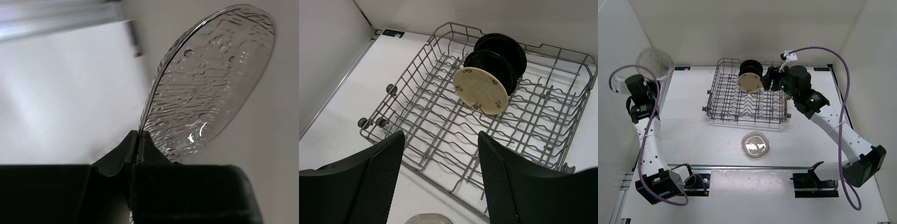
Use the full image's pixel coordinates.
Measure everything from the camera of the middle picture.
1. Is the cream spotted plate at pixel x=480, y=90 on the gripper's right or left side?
right
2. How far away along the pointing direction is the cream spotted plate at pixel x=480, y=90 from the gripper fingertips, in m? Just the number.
0.261
